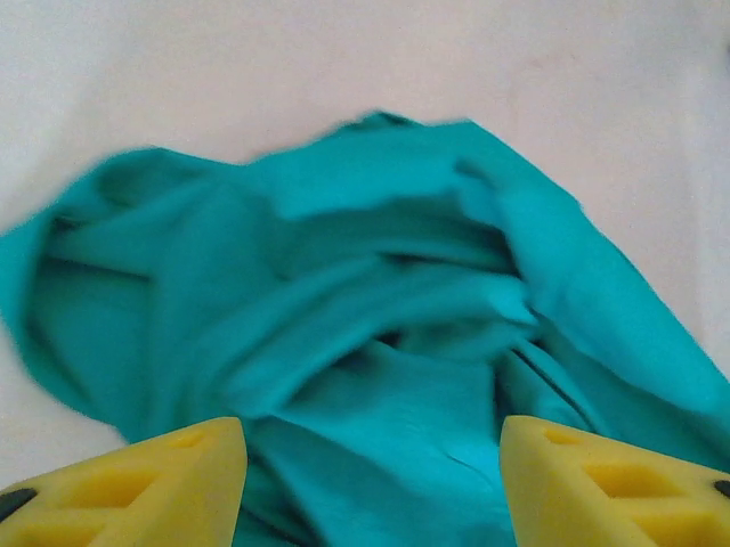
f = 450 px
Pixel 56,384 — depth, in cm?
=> 16.7 cm
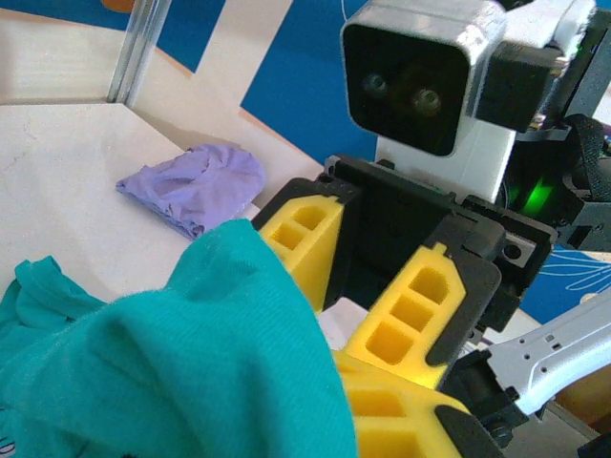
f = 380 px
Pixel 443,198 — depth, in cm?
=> 13.8 cm
